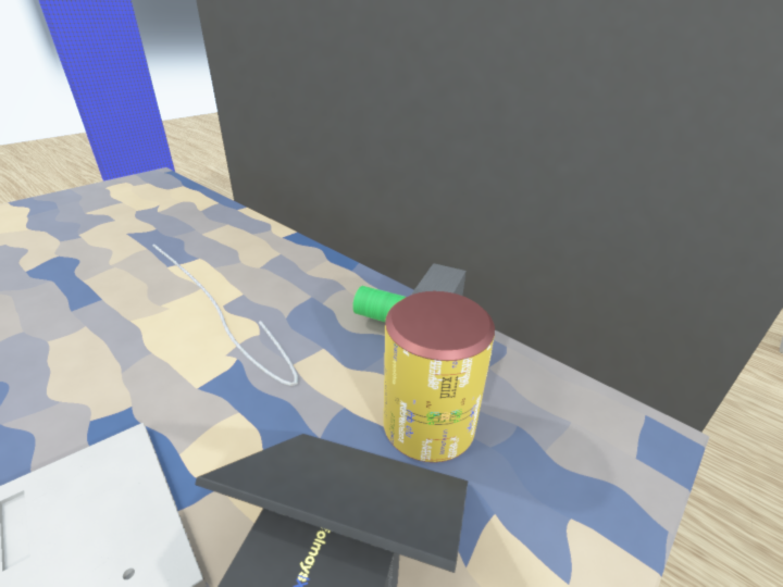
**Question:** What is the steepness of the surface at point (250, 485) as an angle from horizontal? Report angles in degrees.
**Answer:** 41 degrees.

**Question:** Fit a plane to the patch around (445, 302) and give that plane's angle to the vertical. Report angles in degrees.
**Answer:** 90 degrees.

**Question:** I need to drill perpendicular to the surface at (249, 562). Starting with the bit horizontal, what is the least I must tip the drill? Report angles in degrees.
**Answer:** 90 degrees.

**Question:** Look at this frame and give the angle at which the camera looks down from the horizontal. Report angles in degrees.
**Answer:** 34 degrees.

